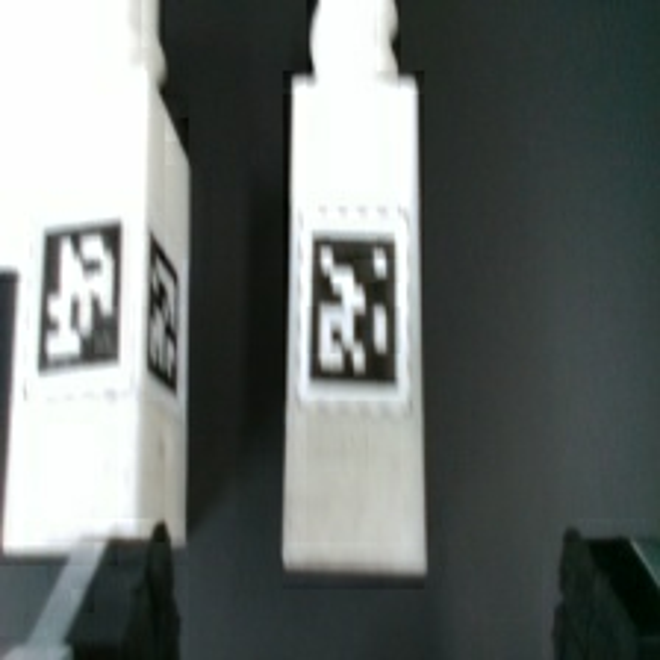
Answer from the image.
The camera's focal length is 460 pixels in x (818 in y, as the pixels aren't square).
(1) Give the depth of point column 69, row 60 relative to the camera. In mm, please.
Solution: Depth: 116 millimetres.
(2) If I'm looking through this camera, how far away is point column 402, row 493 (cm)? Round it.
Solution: That's 10 centimetres.
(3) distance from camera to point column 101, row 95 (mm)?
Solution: That's 113 millimetres.
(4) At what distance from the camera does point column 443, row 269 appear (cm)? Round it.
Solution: The camera is 14 centimetres from point column 443, row 269.
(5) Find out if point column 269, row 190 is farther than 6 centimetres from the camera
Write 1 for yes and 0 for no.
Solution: 1
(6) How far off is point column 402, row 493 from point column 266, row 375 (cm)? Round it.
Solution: About 5 centimetres, straight-line.
